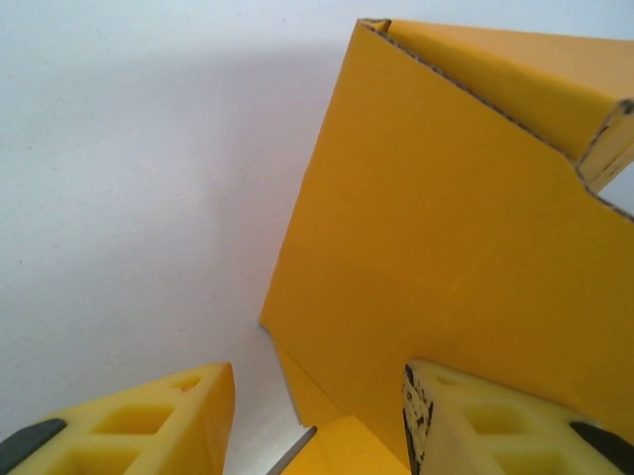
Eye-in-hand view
Depth-wise, which is further back, the surface at [278, 451] or the surface at [524, 367]?
[A] the surface at [278, 451]
[B] the surface at [524, 367]
[A]
Of the two, the surface at [47, 237] and the surface at [428, 146], which one is farther back?
[A] the surface at [47, 237]
[B] the surface at [428, 146]
[A]
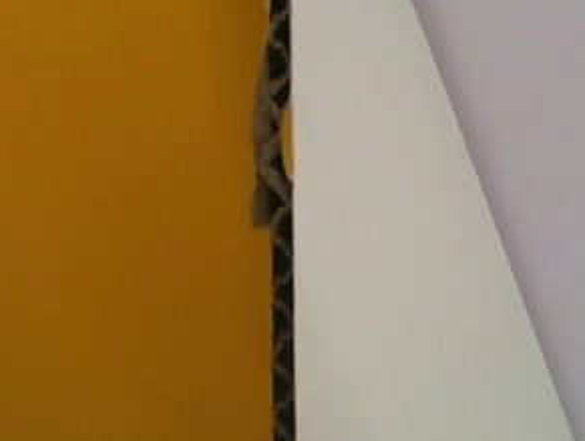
Of the two, the surface at [314, 162] and the surface at [497, 190], which one is farther back?
[A] the surface at [314, 162]
[B] the surface at [497, 190]
[B]
